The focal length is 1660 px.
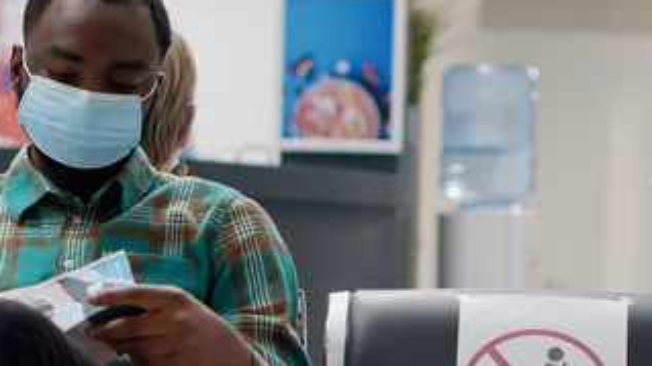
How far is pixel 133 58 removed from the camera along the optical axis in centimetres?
180

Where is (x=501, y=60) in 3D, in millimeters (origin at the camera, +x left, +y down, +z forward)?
(-1020, -711, 9672)

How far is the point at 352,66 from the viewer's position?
4.95m

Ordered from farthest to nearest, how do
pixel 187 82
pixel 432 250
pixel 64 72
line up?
pixel 432 250 → pixel 187 82 → pixel 64 72

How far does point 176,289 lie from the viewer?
1.62m

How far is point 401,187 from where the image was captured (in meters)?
4.49

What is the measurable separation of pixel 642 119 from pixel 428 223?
1412mm

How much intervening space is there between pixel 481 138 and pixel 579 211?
2.75 m

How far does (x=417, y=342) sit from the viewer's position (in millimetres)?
1923

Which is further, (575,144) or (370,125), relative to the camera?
(575,144)

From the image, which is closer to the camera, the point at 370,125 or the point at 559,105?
the point at 370,125

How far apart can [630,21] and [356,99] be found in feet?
18.6

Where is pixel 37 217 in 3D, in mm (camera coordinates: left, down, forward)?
(319, 38, 1841)

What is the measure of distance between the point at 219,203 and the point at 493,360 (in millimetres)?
363

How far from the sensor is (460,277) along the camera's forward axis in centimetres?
582

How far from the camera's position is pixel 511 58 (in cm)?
970

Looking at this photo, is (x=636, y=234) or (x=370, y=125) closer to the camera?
(x=370, y=125)

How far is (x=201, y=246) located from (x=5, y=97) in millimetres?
5657

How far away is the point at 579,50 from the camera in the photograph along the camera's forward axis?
9726 mm

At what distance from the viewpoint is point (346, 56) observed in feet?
16.3

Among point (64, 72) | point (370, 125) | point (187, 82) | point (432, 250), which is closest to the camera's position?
point (64, 72)

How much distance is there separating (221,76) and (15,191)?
5583mm

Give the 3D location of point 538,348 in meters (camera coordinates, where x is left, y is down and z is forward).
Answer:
(-0.24, 0.19, 1.90)
